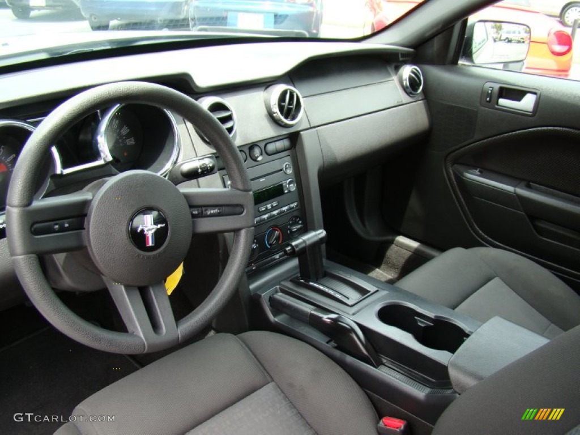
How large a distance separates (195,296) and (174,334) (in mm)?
815

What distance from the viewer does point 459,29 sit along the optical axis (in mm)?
2076

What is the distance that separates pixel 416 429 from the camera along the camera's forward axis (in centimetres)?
112

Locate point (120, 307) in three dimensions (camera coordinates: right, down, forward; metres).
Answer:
(-0.32, 0.17, 1.01)

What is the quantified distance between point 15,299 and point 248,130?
73 cm

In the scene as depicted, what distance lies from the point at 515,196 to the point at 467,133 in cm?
29

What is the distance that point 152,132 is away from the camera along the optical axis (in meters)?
1.34

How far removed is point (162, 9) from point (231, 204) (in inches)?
31.0

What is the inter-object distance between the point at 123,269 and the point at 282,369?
464 millimetres

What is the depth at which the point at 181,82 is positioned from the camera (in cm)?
136

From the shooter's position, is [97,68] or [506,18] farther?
[506,18]

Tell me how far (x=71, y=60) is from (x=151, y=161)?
33 centimetres

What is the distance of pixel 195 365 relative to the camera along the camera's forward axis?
120 cm

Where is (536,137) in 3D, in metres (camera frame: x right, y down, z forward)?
(0.84, -0.27, 1.84)

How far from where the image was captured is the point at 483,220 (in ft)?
6.78

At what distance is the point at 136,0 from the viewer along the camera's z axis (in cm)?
154

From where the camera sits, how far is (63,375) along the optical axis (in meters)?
1.88

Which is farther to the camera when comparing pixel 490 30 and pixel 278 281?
pixel 490 30

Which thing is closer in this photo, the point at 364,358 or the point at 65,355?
the point at 364,358

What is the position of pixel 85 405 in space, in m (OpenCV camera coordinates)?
(-0.42, 0.38, 1.10)

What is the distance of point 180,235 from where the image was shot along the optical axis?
3.39 feet

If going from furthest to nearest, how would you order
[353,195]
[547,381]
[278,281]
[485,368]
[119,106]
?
[353,195], [278,281], [119,106], [485,368], [547,381]

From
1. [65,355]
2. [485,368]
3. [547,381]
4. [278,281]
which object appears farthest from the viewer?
[65,355]
